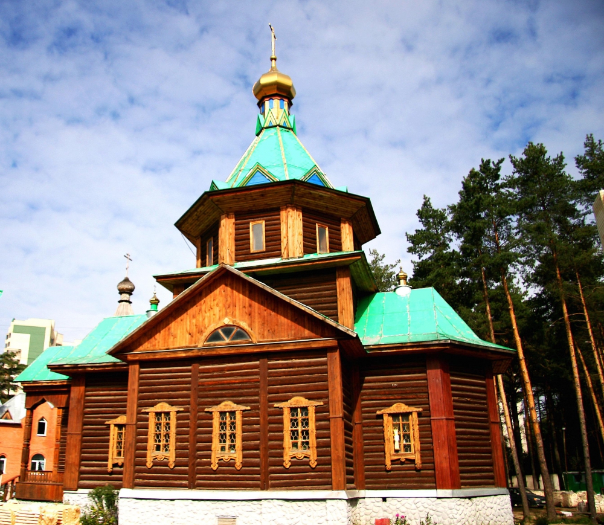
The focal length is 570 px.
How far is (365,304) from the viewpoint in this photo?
17.9m

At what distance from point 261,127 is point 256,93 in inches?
73.3

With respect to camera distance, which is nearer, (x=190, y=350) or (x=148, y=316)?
(x=190, y=350)

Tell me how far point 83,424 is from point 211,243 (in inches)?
264

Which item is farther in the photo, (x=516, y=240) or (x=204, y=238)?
(x=516, y=240)

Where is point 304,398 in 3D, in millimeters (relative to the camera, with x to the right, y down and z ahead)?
(64, 3218, 13609)

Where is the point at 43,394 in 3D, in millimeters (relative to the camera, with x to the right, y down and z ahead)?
(-8584, 4397, 19109)

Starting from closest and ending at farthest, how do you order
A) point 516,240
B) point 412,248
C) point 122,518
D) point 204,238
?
point 122,518 < point 204,238 < point 516,240 < point 412,248

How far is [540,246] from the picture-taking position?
26.2m

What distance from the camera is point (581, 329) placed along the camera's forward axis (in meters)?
30.2

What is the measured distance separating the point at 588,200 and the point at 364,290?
691 inches

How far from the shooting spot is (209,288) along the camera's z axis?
588 inches

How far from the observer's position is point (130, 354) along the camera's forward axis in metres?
14.9

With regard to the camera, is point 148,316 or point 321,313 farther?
point 148,316

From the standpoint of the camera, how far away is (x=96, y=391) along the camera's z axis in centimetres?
1727

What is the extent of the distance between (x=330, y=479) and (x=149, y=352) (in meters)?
5.54

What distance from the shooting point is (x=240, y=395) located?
14.1 metres

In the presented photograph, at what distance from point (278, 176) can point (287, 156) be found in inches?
58.0

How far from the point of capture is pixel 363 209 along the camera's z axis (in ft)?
60.4

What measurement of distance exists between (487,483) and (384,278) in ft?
77.9

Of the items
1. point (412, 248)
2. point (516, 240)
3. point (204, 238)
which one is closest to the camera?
point (204, 238)

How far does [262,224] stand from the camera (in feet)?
57.7

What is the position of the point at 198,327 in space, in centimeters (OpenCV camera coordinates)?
(-265, 167, 1472)
